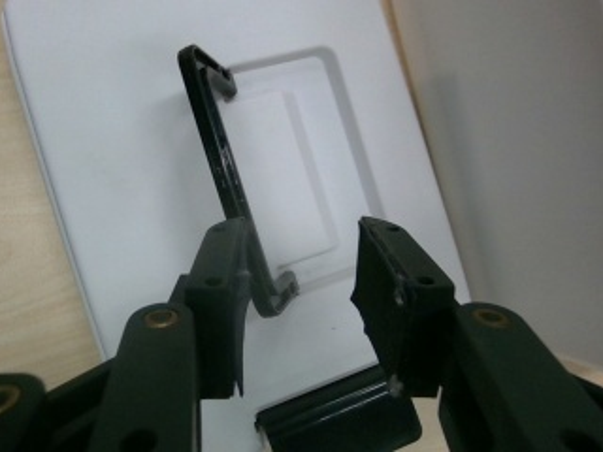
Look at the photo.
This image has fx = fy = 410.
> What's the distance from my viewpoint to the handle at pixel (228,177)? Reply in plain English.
The depth of the handle at pixel (228,177) is 15.2 cm.
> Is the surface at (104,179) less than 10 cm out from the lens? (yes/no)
no
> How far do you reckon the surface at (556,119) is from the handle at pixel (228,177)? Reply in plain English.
The surface at (556,119) and the handle at pixel (228,177) are 12.3 cm apart.
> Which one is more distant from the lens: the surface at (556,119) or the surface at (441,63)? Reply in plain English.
In this photo, of the surface at (556,119) and the surface at (441,63), the more distant one is the surface at (441,63).
